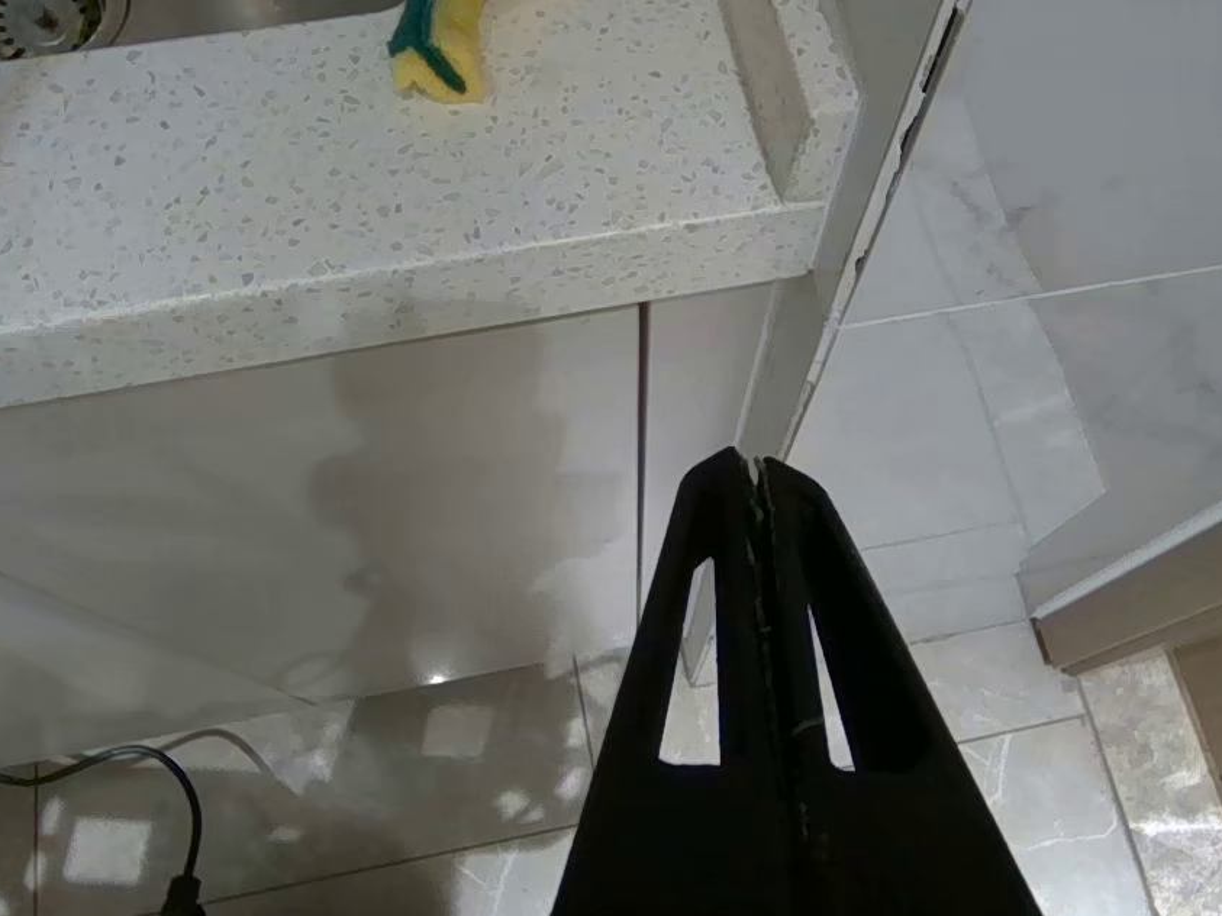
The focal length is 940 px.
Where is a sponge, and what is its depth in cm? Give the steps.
Position in the image: (437, 63)
Opposite edges: (389, 52), (480, 52)
Span in pixels = 480 - 389 = 91 px
True span: about 2.8 cm
Depth = focal length * true span / span in pixels = 940 * 2.8 / 91 = 28.9 cm
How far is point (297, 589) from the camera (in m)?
0.616
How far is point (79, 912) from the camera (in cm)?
99.3
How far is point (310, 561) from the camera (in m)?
0.568
